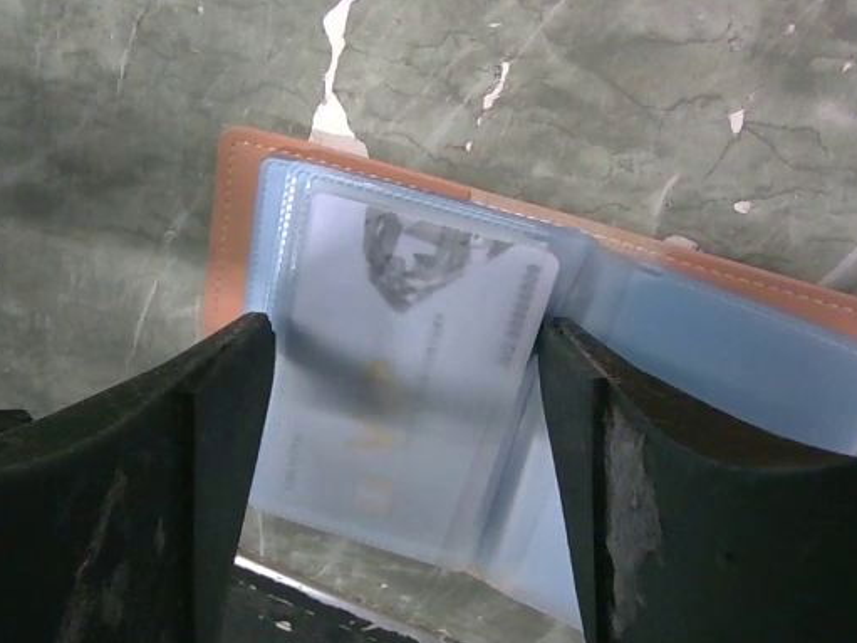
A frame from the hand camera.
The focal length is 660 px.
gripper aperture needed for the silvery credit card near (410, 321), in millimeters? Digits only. 56
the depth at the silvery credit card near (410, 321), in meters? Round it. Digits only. 0.15
